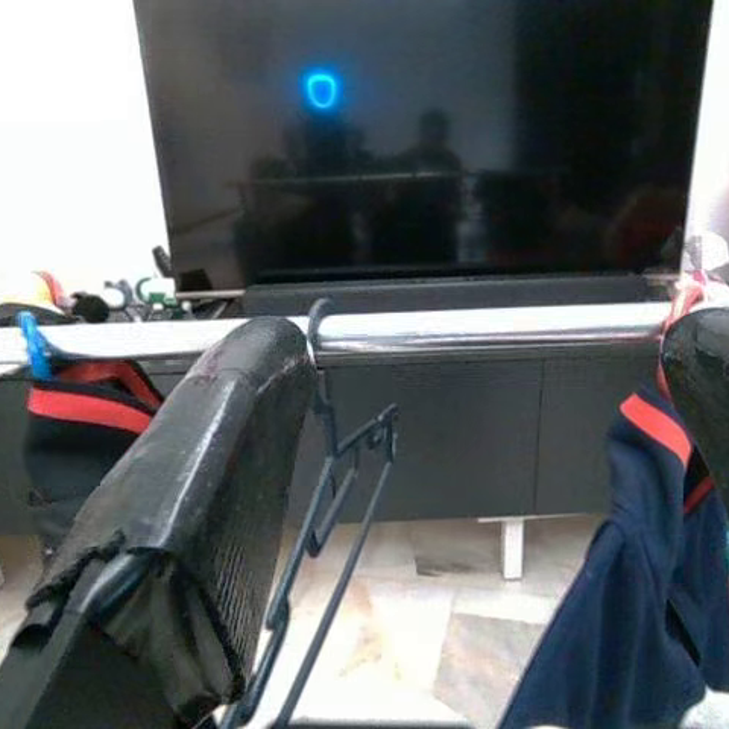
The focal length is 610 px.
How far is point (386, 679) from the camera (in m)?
1.054
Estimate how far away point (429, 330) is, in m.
0.374
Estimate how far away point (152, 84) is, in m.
1.117
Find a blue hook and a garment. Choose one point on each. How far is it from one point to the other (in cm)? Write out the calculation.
Blue hook: pixel (35, 342), depth ~ 32.5 cm
Garment: pixel (637, 583), depth ~ 32.9 cm
Offset across the image ~ 35.2 cm
Depth offset = 32.9 - 32.5 = 0.4 cm
Distance = sqrt(offset across the image**2 + depth offset**2) = sqrt(35.2**2 + 0.4**2) = 35.2 cm
